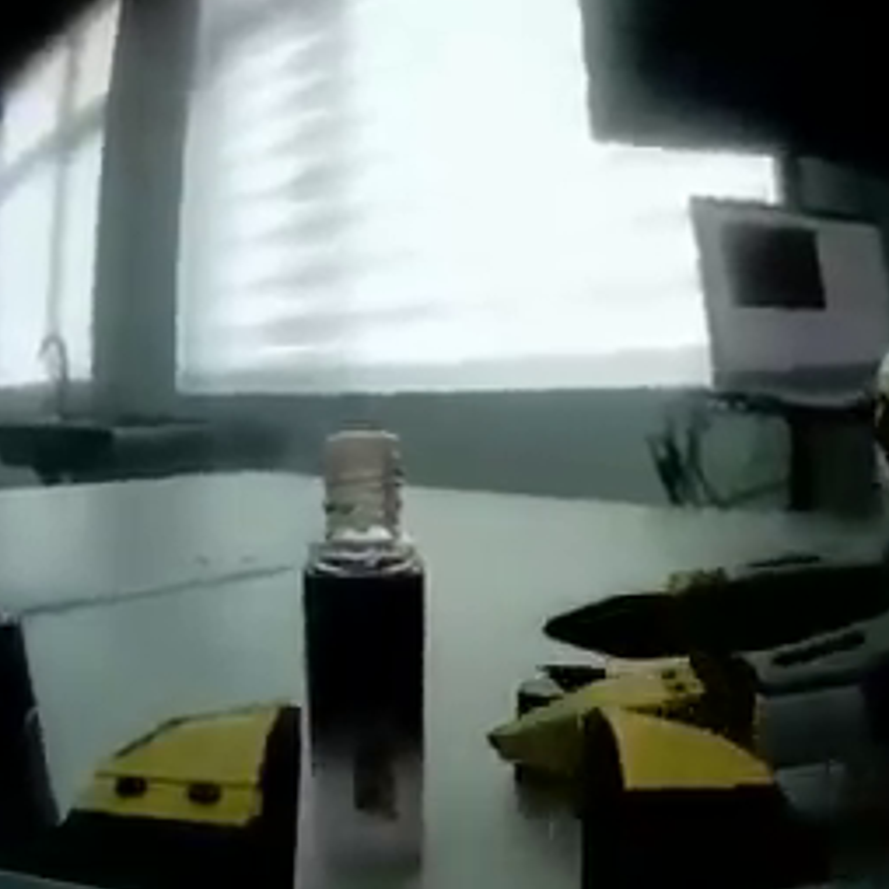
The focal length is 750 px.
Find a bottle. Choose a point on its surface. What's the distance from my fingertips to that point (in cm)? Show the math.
Where the fingertips would meet: pixel (393, 699), depth ≈ 12.4 cm
Bottle: pixel (362, 575), depth ≈ 16.5 cm
Ahead = object depth − fingertip depth = 16.5 − 12.4 = 4.1 cm
Right of the fingertips ≈ -0.8 cm
Down from the fingertips ≈ -1.4 cm
Total distance = √(ahead² + right² + down²) = √(4.1² + (-0.8)² + (-1.4)²) = 4.4 cm
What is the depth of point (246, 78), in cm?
194.1
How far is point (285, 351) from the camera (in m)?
1.847
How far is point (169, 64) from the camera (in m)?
2.228
